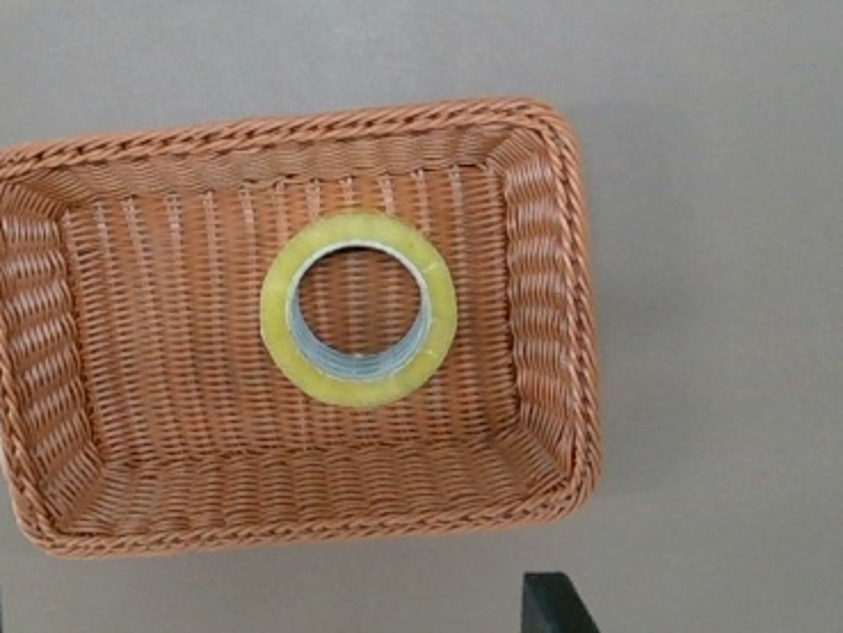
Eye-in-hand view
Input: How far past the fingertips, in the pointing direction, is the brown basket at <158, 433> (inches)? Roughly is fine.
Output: Looks like 16 in.
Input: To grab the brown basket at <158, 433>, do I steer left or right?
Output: Easy: left.
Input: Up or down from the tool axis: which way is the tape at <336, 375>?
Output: In the gripper frame, the vertical direction toward the tape at <336, 375> is down.
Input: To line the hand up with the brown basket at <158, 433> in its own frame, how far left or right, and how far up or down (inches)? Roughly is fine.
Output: Aligning the claw with the brown basket at <158, 433> in the gripper's frame takes 4 in to the left and 3 in down.
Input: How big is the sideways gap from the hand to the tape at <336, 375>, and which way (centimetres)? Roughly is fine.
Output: Roughly 2 cm to the right for the tape at <336, 375>.
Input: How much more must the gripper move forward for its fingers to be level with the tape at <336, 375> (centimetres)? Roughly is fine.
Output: That'd be 35 cm.
